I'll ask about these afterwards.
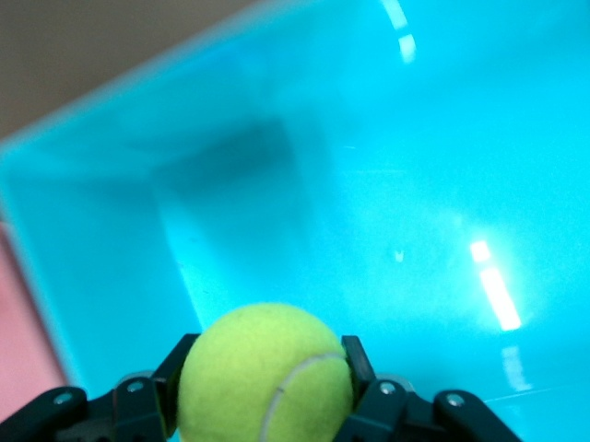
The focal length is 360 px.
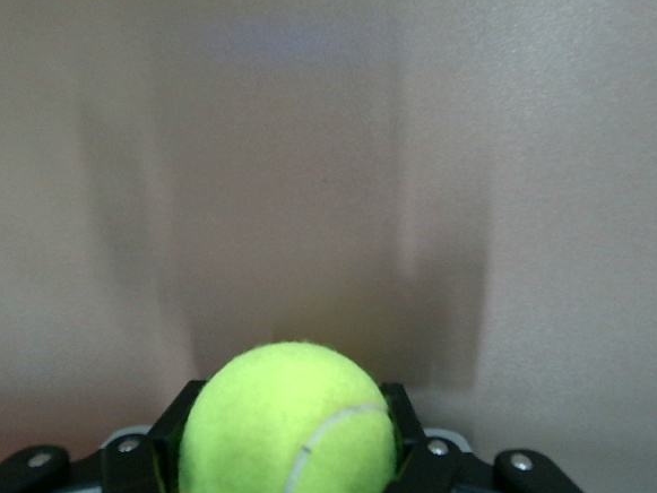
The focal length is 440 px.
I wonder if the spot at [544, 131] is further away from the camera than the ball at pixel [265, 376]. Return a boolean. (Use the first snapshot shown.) True
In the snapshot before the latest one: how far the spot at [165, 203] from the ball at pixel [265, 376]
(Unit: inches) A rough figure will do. Approx. 7 inches.
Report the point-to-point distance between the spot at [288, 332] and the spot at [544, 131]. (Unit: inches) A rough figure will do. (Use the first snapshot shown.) Approx. 8 inches.
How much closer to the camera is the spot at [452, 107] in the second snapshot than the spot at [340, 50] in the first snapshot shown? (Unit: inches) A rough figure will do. 2 inches.
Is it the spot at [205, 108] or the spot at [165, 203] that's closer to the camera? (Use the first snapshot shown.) The spot at [205, 108].
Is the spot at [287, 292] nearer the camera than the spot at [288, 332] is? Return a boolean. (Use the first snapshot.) False
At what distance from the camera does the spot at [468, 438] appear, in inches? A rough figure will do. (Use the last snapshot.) Approx. 6 inches.
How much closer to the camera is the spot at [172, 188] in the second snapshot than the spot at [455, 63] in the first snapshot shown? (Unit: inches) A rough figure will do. 2 inches.
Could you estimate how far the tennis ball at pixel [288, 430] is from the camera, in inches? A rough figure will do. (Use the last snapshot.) Approx. 4 inches.
